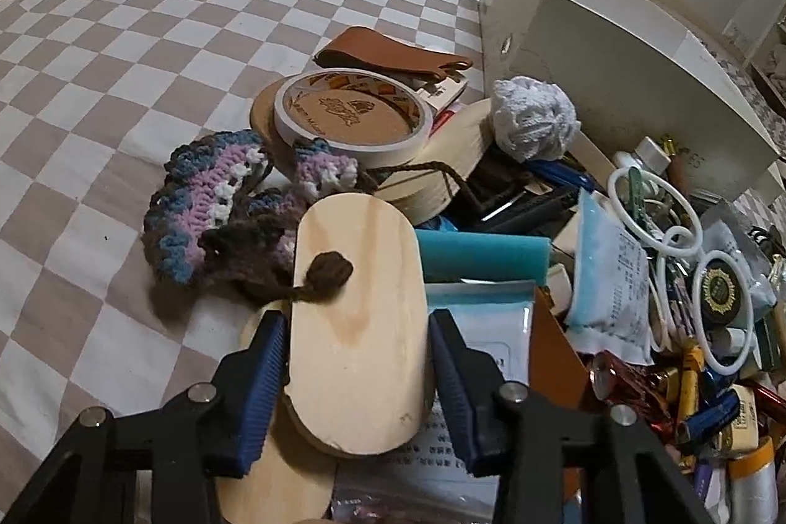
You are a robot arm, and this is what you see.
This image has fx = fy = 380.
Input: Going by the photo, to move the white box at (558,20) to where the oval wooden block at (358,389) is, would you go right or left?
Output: Left.
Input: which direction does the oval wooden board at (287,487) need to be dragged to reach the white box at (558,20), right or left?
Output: Right.
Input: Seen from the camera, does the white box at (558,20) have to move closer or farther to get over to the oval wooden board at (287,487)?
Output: Closer.
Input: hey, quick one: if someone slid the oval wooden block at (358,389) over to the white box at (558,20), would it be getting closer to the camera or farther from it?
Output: Farther.
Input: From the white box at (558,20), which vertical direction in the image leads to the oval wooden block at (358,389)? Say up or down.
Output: Down.
